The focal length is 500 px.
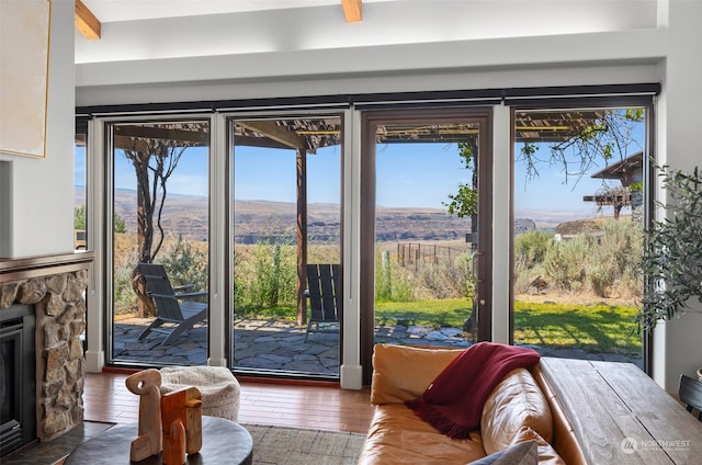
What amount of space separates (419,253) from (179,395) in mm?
2534

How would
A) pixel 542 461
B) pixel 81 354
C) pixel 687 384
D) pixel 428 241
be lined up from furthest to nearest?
pixel 428 241 → pixel 81 354 → pixel 687 384 → pixel 542 461

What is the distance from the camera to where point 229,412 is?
2961mm

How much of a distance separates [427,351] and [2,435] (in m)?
2.50

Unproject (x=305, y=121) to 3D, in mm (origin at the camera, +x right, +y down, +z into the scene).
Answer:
(-393, -962, 4289)

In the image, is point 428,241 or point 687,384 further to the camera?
point 428,241

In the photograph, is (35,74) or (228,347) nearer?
(35,74)

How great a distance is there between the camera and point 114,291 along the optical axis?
4.67 metres

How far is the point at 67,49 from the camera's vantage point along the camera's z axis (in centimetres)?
332

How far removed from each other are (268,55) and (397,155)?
1332 millimetres

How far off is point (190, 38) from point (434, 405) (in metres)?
3.65

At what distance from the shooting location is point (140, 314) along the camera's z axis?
4.63 meters

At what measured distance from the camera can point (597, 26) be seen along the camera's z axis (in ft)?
12.4

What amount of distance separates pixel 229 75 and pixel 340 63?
0.93 m

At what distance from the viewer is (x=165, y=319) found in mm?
4562

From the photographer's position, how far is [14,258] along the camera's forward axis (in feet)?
9.53

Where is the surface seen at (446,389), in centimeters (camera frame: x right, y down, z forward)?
(48, 78, 247)

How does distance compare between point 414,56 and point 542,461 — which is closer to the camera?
point 542,461

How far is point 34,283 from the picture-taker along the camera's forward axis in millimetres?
3021

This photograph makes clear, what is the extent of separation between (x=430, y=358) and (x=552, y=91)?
7.69ft

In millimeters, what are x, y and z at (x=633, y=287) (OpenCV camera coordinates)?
(2201, 432, 3867)

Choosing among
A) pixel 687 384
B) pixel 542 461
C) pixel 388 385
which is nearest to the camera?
pixel 542 461

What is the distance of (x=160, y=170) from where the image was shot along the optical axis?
457cm
